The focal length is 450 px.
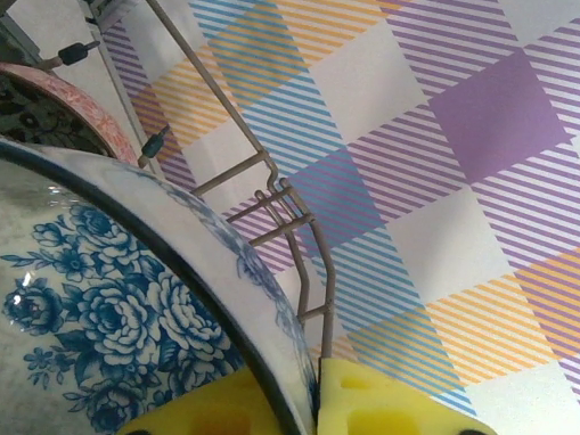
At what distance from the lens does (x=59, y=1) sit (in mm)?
424

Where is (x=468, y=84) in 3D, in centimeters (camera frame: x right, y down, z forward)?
(16.1, -11.9, 39.7)

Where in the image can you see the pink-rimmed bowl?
(47, 100)

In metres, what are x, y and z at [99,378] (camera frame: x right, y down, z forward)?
(-0.055, 0.047, 0.131)

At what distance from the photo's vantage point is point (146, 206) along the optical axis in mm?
70

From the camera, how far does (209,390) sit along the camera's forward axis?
0.250 feet

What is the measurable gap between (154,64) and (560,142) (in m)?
0.429

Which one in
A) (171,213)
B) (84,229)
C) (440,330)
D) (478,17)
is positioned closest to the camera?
(171,213)

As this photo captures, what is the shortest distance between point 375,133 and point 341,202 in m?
0.076

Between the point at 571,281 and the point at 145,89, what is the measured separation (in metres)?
0.486

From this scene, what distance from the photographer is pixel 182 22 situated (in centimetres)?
49.9

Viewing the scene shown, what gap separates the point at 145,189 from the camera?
7.7 cm

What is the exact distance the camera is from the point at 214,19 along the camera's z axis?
48.4 cm

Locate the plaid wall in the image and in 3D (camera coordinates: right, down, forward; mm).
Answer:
(485, 112), at (175, -94, 394)

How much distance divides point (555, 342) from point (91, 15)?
22.59 inches

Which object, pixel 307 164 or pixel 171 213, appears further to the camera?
pixel 307 164

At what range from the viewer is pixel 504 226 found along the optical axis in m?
0.399

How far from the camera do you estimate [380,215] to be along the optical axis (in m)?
0.442

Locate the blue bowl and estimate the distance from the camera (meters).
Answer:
(88,318), 0.128 meters

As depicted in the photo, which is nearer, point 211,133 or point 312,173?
point 312,173
